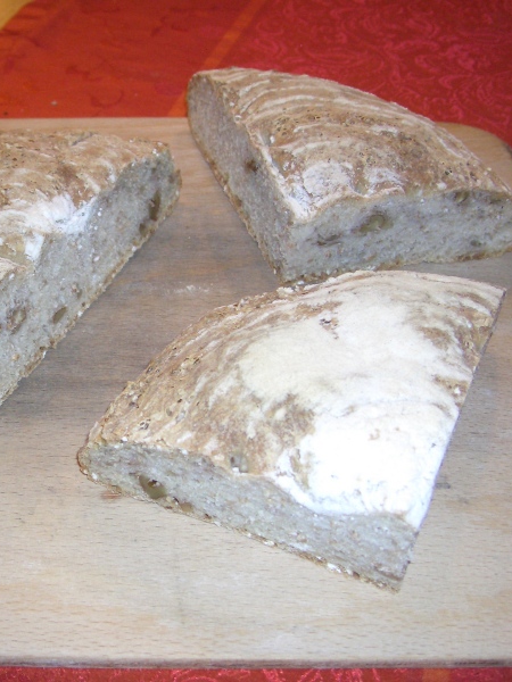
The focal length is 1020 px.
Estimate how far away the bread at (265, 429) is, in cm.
40.6
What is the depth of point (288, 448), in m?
0.384
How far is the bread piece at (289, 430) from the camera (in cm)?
40.6
